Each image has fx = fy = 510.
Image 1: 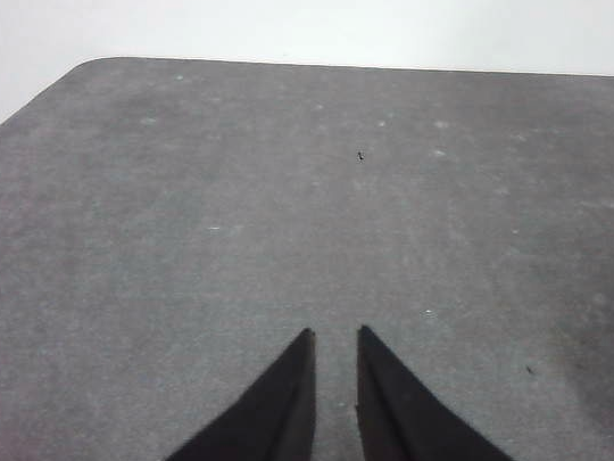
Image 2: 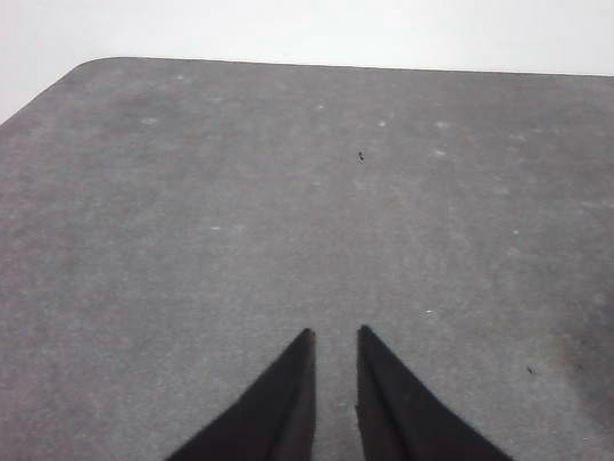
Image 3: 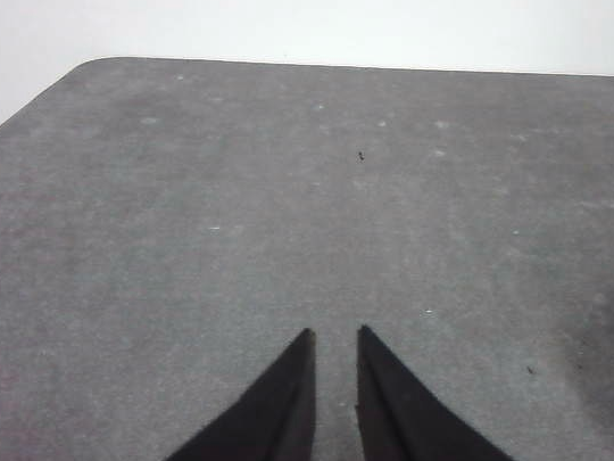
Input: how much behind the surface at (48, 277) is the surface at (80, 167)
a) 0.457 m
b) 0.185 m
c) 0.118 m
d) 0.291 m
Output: c) 0.118 m
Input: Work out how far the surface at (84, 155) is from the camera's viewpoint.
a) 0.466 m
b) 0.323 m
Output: a) 0.466 m
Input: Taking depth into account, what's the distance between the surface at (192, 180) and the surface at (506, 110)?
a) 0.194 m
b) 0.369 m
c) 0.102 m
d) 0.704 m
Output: b) 0.369 m
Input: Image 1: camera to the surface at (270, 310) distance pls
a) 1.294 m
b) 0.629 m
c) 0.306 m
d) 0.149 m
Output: c) 0.306 m
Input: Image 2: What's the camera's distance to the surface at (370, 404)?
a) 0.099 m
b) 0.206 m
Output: a) 0.099 m
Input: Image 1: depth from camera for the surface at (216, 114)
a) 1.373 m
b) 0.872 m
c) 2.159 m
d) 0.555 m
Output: d) 0.555 m
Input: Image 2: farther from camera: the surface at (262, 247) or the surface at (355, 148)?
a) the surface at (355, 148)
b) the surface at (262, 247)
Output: a) the surface at (355, 148)
